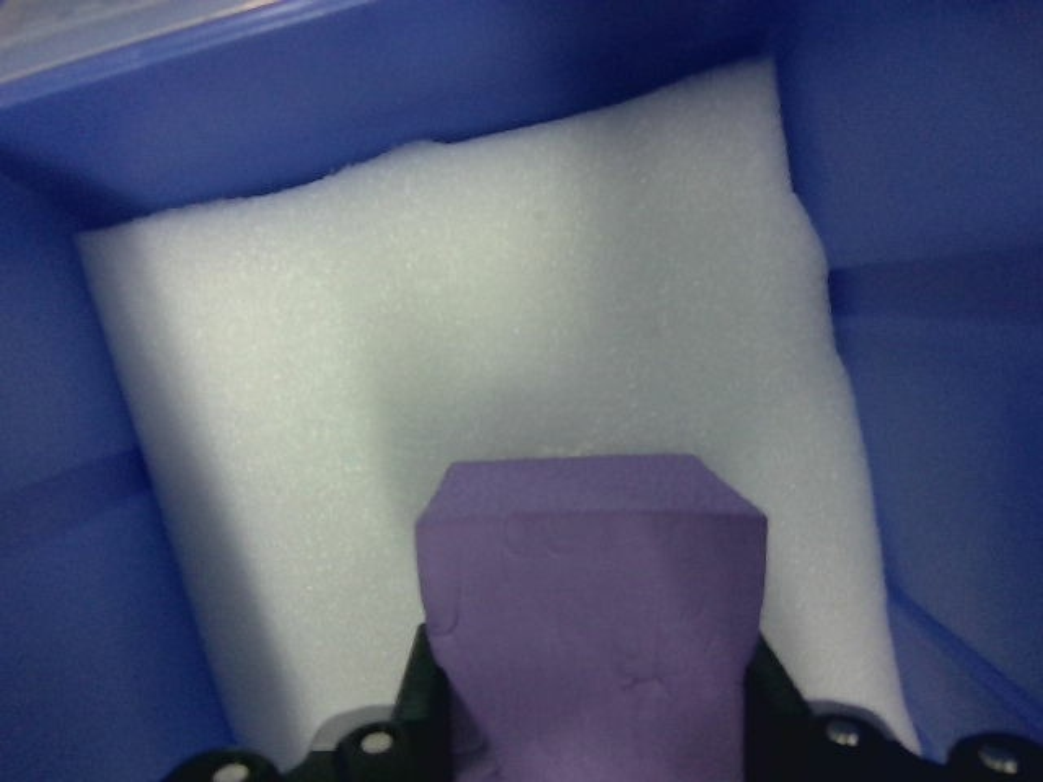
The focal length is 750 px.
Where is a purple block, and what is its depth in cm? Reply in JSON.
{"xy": [592, 587], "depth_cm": 12.7}
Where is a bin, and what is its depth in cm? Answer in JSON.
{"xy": [915, 96], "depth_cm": 13.4}
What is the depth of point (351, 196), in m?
0.182
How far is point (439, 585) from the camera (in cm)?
12.8
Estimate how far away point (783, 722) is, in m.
0.113
